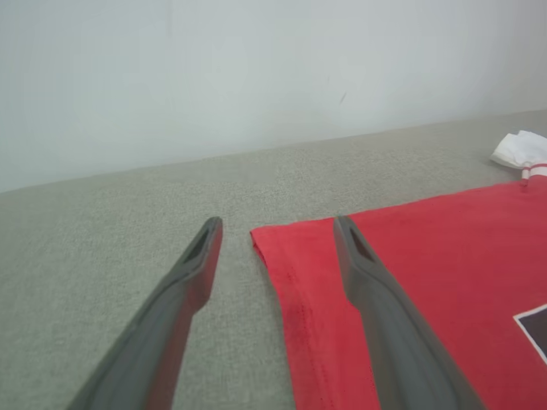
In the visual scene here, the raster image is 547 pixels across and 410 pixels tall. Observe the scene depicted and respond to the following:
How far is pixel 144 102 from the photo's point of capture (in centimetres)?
41.0

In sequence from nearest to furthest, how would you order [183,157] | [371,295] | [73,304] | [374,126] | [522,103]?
[371,295] → [73,304] → [183,157] → [374,126] → [522,103]

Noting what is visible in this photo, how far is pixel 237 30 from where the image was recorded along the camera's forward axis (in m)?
0.392

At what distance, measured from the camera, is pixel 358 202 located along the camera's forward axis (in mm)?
260

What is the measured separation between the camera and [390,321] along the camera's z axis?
0.213 ft

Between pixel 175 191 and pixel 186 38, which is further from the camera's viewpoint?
pixel 186 38

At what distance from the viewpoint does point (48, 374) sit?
0.146 m

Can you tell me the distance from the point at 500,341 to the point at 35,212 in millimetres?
390

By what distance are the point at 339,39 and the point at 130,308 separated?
461 millimetres

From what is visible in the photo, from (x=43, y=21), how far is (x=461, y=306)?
52.0cm

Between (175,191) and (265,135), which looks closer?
(175,191)

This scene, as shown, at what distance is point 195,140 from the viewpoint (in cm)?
46.5

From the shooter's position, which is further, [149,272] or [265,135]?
[265,135]

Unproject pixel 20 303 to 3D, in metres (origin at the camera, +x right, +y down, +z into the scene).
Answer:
(-0.175, 0.068, 0.180)

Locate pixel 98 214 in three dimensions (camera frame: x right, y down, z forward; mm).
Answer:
(-163, 9, 253)

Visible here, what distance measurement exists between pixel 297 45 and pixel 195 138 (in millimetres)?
215

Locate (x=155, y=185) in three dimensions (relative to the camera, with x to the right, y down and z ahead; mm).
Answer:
(-126, -20, 293)

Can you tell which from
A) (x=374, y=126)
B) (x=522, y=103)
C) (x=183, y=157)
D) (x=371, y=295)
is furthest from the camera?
(x=522, y=103)

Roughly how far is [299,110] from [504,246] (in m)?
0.365

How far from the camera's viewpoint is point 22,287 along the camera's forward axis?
0.627 feet

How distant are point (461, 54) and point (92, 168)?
0.677 meters

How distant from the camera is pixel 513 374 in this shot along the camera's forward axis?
141 mm

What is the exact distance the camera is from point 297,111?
1.593 feet
